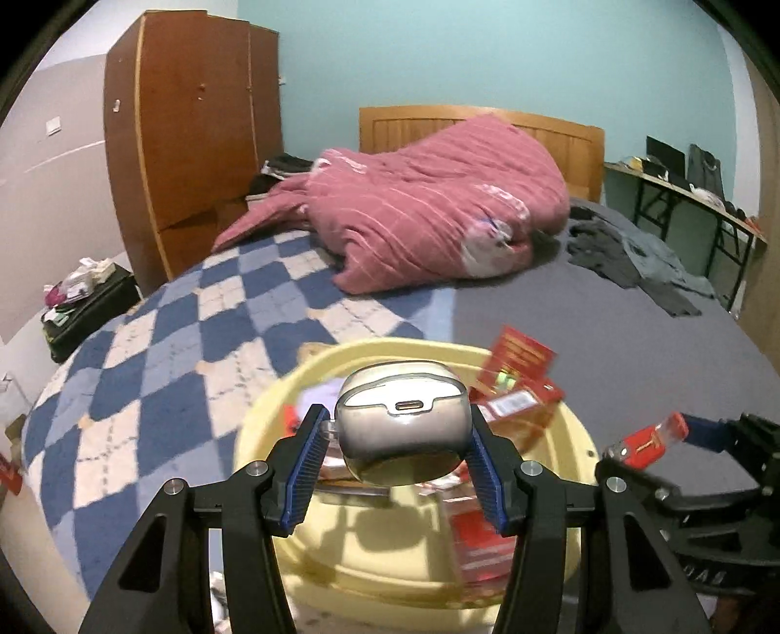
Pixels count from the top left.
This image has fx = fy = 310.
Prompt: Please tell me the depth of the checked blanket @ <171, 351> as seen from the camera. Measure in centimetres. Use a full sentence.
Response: In this image, the depth of the checked blanket @ <171, 351> is roughly 42.3 cm.

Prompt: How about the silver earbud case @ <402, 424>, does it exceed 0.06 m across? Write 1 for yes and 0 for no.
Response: 0

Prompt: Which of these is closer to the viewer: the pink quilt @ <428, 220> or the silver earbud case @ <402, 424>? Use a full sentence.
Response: Of the pink quilt @ <428, 220> and the silver earbud case @ <402, 424>, the camera is closer to the silver earbud case.

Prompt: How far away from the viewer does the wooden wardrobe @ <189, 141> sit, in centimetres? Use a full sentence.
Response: The wooden wardrobe @ <189, 141> has a depth from the camera of 100.8 cm.

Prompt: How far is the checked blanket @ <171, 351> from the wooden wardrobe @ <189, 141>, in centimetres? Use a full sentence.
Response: Going straight from the checked blanket @ <171, 351> to the wooden wardrobe @ <189, 141> covers 127.5 cm.

